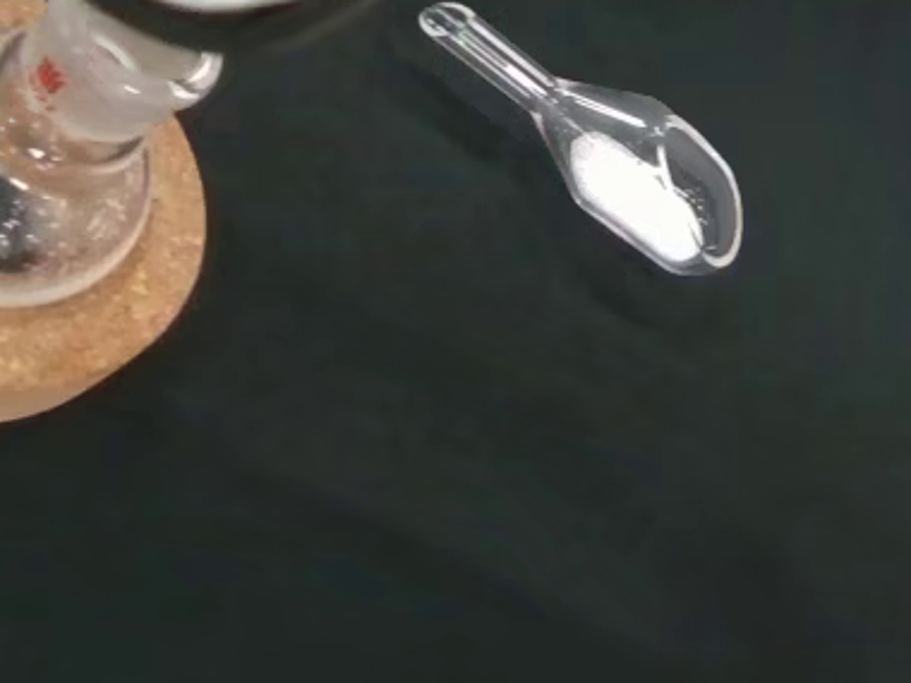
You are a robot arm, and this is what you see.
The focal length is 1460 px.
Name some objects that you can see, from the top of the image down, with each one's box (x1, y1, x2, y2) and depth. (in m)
1. clear plastic scoop: [420, 2, 743, 276]; 0.393 m
2. white powder: [571, 134, 702, 264]; 0.396 m

